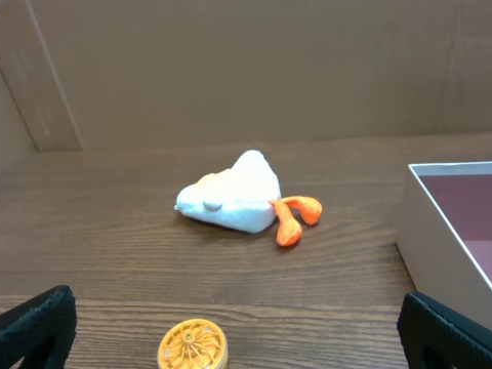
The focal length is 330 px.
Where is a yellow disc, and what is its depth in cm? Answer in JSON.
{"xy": [194, 343], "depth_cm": 24.5}
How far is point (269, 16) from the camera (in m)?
0.51
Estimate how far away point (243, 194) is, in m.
0.36
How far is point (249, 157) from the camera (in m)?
0.38
